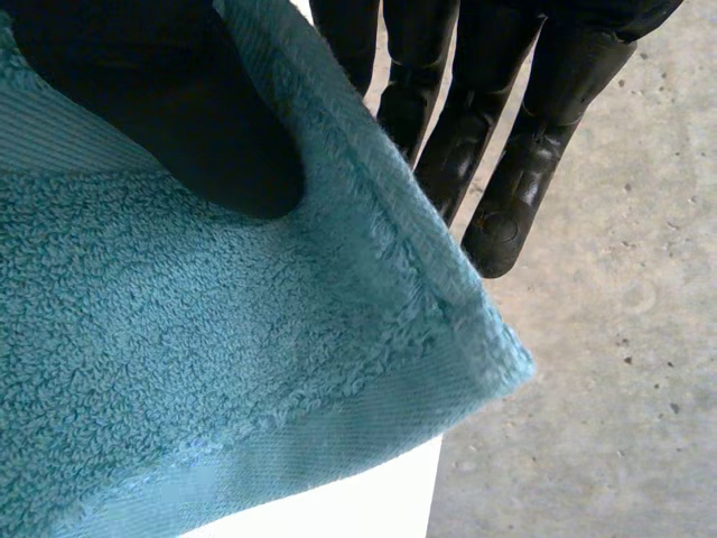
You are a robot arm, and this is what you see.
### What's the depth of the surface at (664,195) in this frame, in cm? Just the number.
43.2

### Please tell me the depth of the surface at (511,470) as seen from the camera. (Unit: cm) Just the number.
56.5

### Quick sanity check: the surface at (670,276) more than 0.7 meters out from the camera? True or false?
False

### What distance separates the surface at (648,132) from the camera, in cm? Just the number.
42.1

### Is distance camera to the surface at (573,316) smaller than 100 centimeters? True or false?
True

